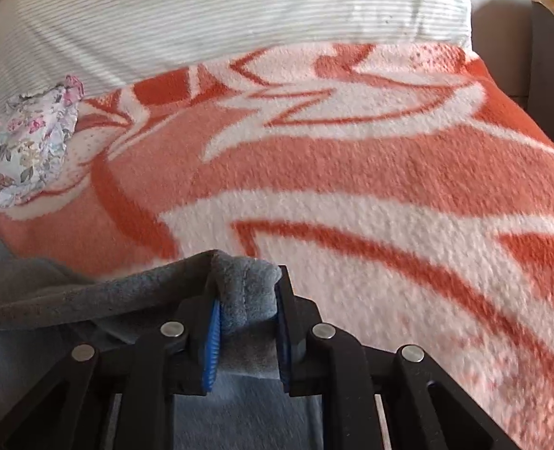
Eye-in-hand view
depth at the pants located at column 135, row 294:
12.1 cm
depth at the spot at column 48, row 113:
45.1 cm
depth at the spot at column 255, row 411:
13.2 cm
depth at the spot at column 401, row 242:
20.3 cm
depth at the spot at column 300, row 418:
12.7 cm
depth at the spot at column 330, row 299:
19.2 cm
